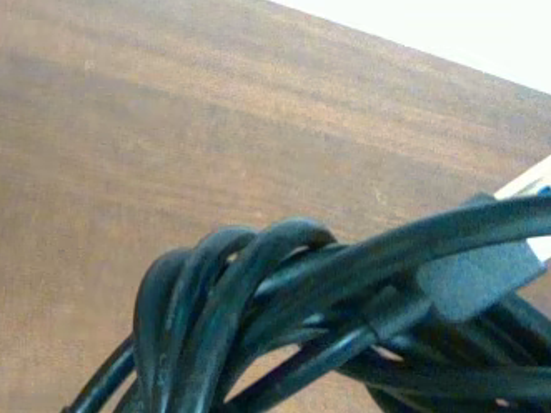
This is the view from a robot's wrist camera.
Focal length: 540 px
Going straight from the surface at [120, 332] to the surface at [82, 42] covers two hundred twenty-six millimetres.
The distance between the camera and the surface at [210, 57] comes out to four hundred forty-five millimetres.
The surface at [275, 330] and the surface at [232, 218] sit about two hundred eighty millimetres from each other.
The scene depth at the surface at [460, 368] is ninety-six millimetres.
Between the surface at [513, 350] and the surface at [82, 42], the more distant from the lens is the surface at [82, 42].
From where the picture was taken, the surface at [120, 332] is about two hundred ninety-one millimetres away.
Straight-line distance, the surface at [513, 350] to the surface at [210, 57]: three hundred eighty-six millimetres.
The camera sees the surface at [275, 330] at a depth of eighty-nine millimetres.
